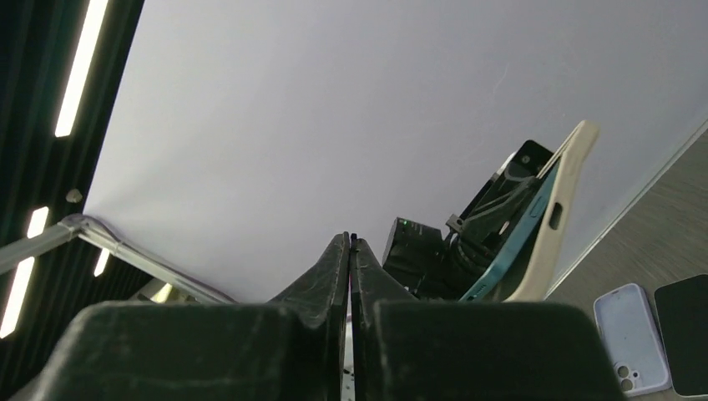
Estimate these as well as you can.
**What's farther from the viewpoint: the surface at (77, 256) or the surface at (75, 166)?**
surface at (77, 256)

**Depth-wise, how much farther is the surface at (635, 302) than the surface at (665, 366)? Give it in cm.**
8.0

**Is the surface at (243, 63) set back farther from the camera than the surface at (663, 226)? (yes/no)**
yes

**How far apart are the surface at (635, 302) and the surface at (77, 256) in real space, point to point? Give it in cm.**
387.9

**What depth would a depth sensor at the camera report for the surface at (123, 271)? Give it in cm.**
392.2

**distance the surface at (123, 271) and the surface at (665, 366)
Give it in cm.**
458.9

